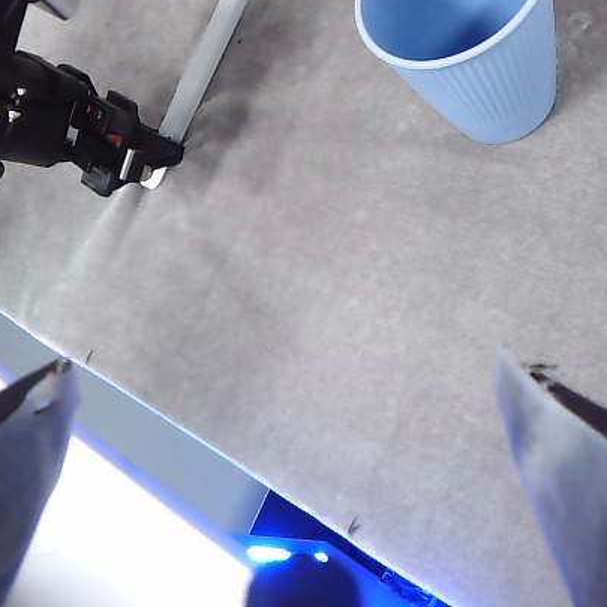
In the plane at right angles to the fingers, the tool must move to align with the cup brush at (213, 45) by 5.4 cm left and 3.1 cm up.
